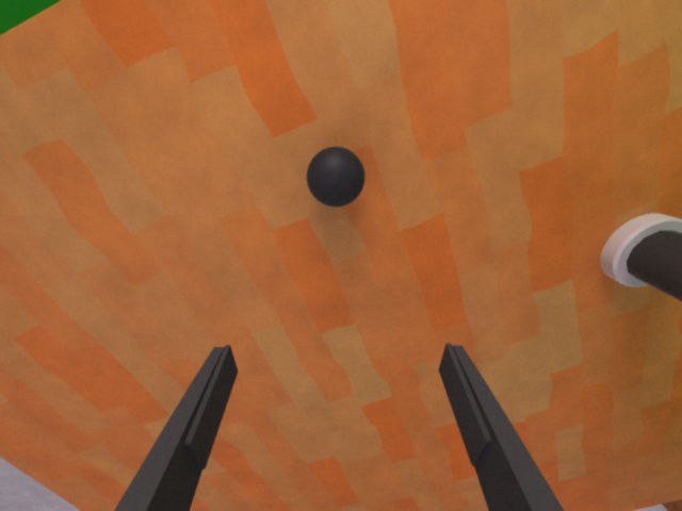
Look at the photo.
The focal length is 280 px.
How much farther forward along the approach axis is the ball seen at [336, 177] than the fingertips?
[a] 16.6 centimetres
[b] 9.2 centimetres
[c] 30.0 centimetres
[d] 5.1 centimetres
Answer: a
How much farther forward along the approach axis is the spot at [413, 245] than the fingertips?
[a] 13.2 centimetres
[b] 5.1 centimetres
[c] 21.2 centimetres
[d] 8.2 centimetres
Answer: c
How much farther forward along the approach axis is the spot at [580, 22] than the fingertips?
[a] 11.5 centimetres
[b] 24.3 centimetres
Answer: b
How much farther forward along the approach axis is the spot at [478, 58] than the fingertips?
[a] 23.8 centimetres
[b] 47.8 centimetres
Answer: a
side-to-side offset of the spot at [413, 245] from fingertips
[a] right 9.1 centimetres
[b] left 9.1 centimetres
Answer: a
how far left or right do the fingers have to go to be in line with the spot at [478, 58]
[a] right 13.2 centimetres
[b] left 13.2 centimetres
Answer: a
